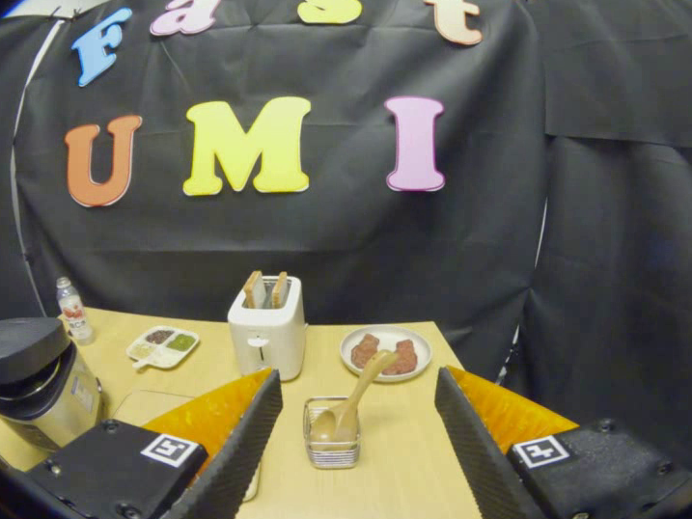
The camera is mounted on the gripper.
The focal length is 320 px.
Query: Which of point [228, 276] or the white toaster at [267, 335] is the shorter distance from the camera? Format: JSON
Result: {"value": "white toaster at [267, 335]"}
Query: Which of point [414, 357] or point [341, 308] is the shorter distance from the camera? Format: JSON
Result: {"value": "point [414, 357]"}
Query: Which of point [217, 283] or the divided dish at [163, 346] is the shorter distance from the camera? Format: JSON
Result: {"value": "divided dish at [163, 346]"}
Query: Depth to point [598, 290], please. Give it in m. A rough figure will do. Format: JSON
Result: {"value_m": 0.66}
